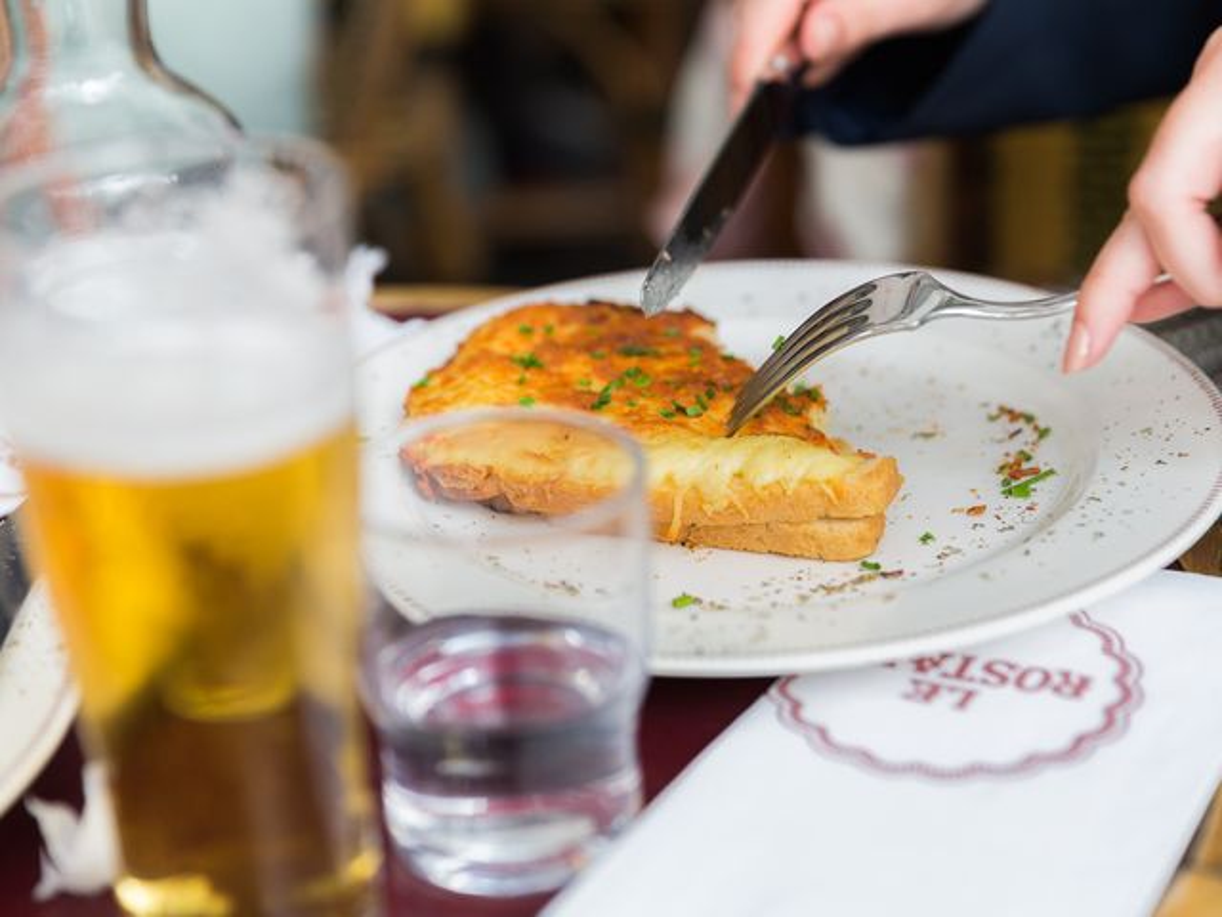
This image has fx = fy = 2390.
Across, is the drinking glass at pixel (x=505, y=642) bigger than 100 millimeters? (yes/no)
no
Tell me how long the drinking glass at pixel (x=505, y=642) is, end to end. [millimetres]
108 millimeters
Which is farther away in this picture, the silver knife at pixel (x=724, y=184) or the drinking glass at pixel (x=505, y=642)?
the silver knife
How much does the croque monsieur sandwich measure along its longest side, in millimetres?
138 millimeters
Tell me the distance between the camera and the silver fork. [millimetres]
698 millimeters
